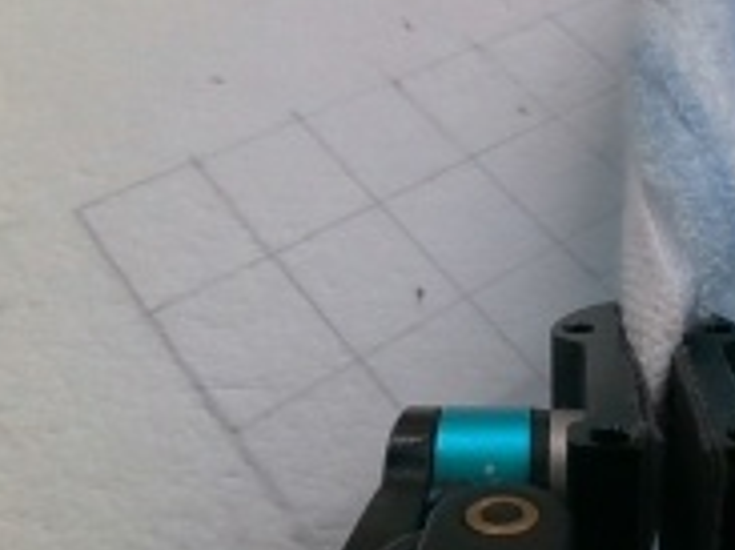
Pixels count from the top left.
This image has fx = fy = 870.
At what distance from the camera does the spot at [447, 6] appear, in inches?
Close to 7.3 inches.
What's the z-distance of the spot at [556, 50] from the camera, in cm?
Approximately 17.6 centimeters.
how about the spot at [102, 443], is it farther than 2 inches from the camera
yes
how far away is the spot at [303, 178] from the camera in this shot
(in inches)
The depth is 6.0 inches.
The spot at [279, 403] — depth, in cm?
12.6 centimeters or so.
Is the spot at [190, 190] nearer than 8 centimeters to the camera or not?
no
